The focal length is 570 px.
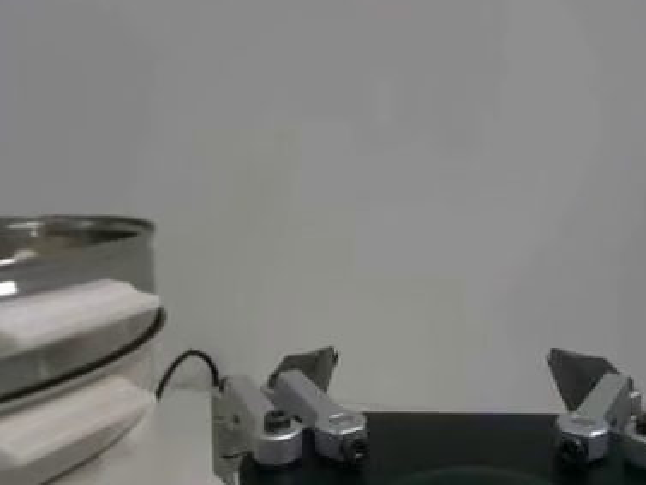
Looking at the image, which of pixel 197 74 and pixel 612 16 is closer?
pixel 612 16

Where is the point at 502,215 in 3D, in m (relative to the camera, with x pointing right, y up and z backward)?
(0.172, 0.026, -0.525)

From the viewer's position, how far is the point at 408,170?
557mm

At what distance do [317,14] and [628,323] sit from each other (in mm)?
428

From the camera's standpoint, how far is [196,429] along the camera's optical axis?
0.602m

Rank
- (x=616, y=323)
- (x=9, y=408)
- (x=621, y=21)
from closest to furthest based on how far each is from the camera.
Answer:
(x=9, y=408) → (x=621, y=21) → (x=616, y=323)

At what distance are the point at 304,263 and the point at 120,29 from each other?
338 mm

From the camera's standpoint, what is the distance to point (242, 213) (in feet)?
2.116

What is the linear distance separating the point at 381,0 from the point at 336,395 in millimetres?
412

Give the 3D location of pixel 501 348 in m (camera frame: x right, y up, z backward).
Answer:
(0.177, -0.106, -0.547)

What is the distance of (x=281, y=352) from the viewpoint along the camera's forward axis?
2.136 feet

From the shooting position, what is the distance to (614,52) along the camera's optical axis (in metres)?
0.461

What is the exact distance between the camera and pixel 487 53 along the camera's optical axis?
1.667 feet

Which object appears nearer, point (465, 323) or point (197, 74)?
point (465, 323)

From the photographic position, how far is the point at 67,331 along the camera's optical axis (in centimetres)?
30.7

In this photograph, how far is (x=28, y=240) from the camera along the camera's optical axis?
54.7cm

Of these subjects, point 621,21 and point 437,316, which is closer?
point 621,21

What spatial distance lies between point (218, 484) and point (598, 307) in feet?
1.217

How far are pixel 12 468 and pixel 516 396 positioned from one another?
42.3cm

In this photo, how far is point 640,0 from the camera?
17.60 inches

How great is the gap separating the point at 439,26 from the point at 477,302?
26.9cm

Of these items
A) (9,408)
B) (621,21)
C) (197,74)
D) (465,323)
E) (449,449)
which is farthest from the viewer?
(197,74)

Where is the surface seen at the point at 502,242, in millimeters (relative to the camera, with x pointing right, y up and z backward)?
(174, 0, -529)
